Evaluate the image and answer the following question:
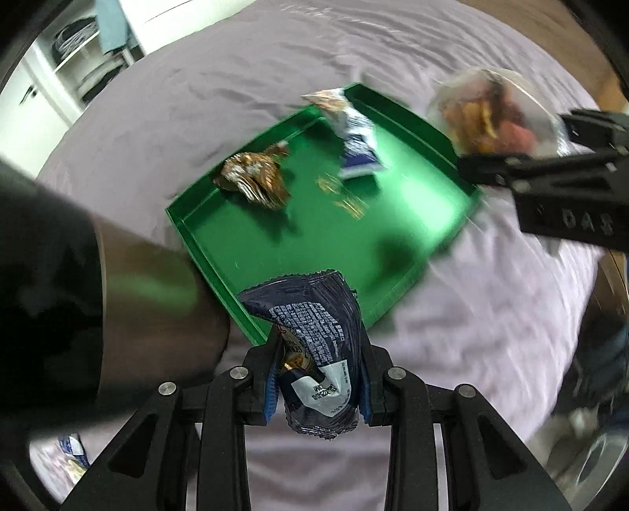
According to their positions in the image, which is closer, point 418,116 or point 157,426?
point 157,426

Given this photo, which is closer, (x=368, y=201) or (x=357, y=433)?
(x=357, y=433)

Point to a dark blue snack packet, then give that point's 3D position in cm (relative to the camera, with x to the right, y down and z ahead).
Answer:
(315,342), at (0.0, 2.7, 7.9)

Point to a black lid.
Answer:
(79,283)

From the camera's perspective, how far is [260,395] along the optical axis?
0.220 feet

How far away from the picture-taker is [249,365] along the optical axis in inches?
3.17

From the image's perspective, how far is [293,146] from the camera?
0.27 metres

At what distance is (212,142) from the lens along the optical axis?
0.894ft

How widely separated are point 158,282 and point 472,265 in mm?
271

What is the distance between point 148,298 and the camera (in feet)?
0.41

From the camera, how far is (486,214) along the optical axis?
0.22 metres

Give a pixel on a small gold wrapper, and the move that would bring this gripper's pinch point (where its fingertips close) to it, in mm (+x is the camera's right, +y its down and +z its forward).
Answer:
[346,201], offset (33, -101, 116)

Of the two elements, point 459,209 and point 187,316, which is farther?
point 459,209

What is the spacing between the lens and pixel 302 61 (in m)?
0.32

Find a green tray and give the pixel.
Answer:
(252, 240)

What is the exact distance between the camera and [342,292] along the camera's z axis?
9.4 cm

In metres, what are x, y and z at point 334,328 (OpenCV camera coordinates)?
(0.006, 0.022, 0.081)

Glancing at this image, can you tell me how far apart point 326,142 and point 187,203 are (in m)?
0.18

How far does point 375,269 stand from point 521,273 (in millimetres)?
174

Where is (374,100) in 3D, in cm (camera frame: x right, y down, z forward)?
(7.9, -21.8, 26.2)

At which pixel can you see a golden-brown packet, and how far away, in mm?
(254, 181), 214 mm

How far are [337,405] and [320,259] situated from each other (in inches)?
6.41
